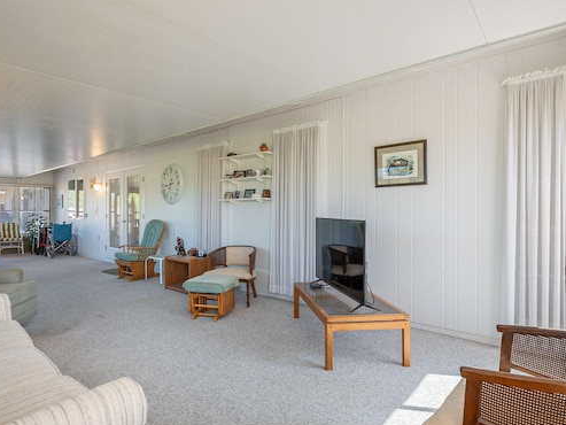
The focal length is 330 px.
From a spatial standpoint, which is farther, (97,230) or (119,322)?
(97,230)

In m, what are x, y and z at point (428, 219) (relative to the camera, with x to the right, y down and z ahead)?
(1.43, 0.07, 3.40)

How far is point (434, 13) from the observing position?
6.86 feet

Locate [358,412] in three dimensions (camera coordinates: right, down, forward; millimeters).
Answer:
(450, 1204, 2059)

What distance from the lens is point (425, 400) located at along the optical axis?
2221 millimetres

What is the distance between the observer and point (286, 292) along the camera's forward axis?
4.51 meters

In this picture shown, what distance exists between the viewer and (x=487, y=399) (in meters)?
1.22

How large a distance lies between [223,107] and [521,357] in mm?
3560

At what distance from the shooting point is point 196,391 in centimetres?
224

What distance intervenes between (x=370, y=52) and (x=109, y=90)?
2.47 metres

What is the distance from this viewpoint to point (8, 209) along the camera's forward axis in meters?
10.2

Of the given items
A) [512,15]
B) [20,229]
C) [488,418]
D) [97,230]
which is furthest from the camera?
[20,229]

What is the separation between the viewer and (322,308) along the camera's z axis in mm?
2875

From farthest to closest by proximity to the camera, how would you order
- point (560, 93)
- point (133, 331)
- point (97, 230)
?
point (97, 230) → point (133, 331) → point (560, 93)

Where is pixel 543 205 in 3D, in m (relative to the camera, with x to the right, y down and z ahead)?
(2.05, -0.06, 2.77)

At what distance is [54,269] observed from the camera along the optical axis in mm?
6779

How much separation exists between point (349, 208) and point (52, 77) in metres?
3.24

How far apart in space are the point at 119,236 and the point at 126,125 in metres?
3.82

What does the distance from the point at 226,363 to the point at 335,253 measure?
1.43 metres

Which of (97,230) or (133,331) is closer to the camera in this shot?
(133,331)

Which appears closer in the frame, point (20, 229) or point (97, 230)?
point (97, 230)

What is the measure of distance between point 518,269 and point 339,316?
1.56m

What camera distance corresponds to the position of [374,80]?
3.50 m
